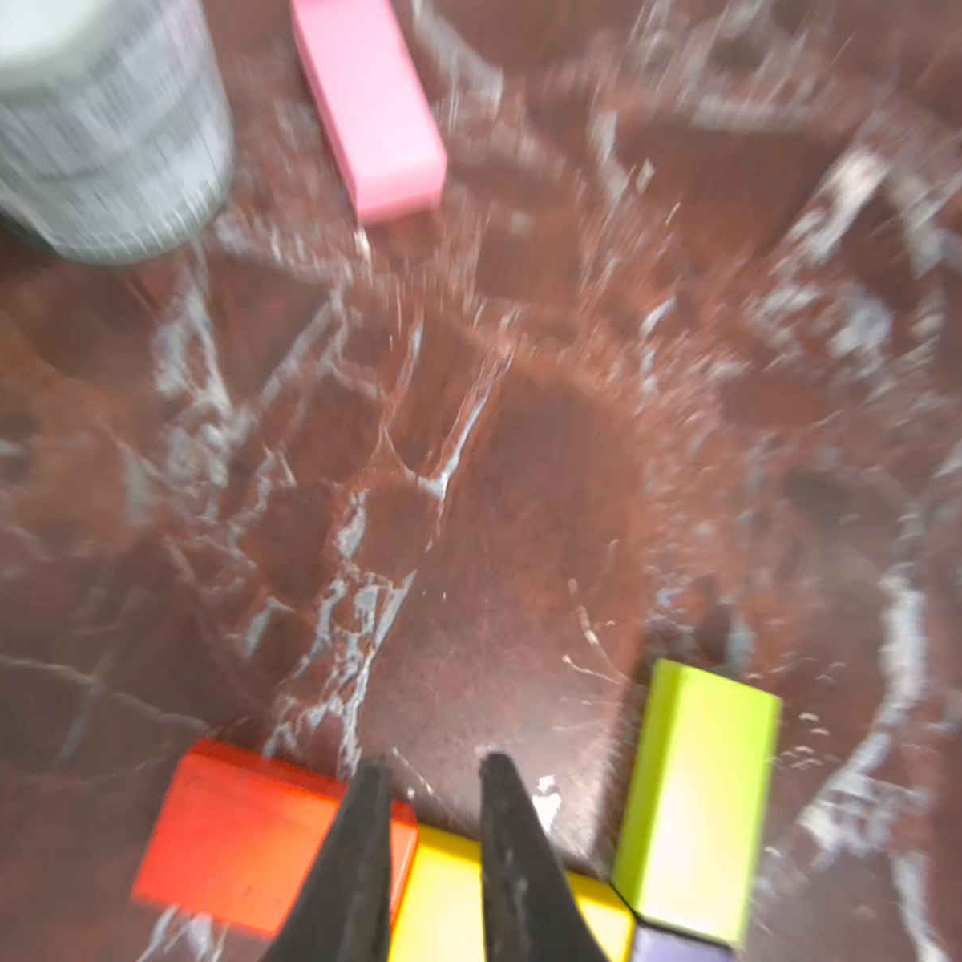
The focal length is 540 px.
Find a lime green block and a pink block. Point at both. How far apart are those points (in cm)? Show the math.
Lime green block: at (689, 846), depth ≈ 14.3 cm
Pink block: at (373, 105), depth ≈ 15.9 cm
Difference in the image plane ≈ 21.3 cm
Depth difference = 15.9 - 14.3 = 1.6 cm
Distance = √(difference in the image plane² + depth difference²) = √(21.3² + 1.6²) = 21.4 cm
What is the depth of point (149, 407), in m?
0.151
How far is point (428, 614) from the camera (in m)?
0.155
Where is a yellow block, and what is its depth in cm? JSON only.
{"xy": [437, 887], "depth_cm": 13.2}
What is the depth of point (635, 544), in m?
0.168
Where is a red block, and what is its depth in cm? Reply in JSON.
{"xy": [244, 819], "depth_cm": 12.8}
